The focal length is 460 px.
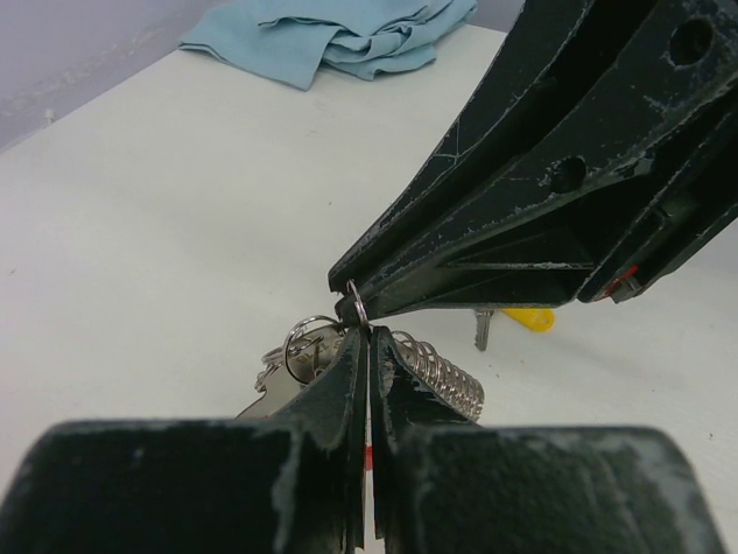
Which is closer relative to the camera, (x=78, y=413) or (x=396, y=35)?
(x=78, y=413)

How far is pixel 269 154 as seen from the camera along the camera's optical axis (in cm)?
44.8

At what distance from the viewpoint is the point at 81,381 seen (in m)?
0.303

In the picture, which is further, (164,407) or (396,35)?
(396,35)

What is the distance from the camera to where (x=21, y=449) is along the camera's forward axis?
0.277 metres

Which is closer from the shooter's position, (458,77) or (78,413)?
(78,413)

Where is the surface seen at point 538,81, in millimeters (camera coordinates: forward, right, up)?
(107, 40, 47)

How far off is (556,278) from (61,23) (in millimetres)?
581

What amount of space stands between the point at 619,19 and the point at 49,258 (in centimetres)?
42.0

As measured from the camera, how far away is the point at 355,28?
1.698 feet

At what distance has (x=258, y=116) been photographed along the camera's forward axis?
1.603ft

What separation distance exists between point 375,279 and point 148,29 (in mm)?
607

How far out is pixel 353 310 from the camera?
140 millimetres

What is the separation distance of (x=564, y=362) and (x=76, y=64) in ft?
1.936

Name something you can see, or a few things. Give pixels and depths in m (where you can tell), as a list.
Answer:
- yellow-headed key (519,318): 0.322 m
- silver key (286,373): 0.169 m
- beaded chain (449,378)
- keyring (358,307)

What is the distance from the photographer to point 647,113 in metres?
0.089

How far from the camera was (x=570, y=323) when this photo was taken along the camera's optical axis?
0.321 metres

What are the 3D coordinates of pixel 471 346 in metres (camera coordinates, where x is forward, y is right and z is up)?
(0.311, 0.070, -0.048)
